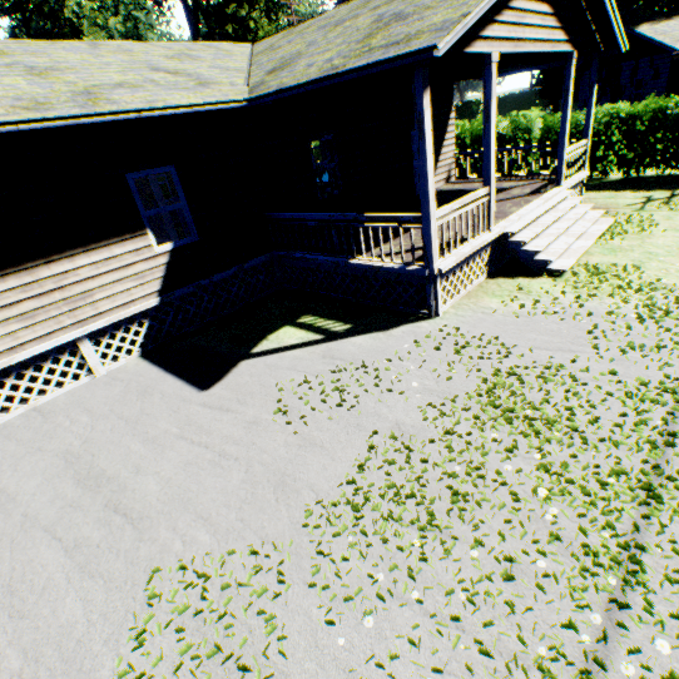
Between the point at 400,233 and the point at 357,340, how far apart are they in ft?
7.42

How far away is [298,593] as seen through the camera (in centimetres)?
373

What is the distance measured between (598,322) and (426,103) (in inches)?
188

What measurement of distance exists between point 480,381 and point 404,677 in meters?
4.00

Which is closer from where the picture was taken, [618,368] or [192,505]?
[192,505]

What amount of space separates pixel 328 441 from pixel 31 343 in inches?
235

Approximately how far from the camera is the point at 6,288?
7.12 m

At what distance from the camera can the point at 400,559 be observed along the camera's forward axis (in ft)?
12.6

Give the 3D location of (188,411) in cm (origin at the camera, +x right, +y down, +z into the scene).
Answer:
(-250, 121, 676)

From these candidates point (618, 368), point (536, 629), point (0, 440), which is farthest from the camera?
point (0, 440)

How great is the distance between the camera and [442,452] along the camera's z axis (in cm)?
494

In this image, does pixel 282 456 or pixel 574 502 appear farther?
pixel 282 456

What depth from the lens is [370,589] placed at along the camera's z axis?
11.9 ft

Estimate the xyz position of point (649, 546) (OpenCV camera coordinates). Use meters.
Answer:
(2.79, 1.87, 3.47)

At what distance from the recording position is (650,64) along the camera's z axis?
2300 cm

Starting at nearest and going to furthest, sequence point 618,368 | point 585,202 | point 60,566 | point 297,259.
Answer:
1. point 60,566
2. point 618,368
3. point 297,259
4. point 585,202

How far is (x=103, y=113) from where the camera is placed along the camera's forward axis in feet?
21.3

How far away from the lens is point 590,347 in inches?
250

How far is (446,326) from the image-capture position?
7.80 m

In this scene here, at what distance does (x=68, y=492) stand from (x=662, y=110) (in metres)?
20.8

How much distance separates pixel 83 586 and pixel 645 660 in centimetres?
509

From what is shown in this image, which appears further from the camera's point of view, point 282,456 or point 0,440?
point 0,440

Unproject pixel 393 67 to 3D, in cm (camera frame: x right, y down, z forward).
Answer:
(81, -401, 595)
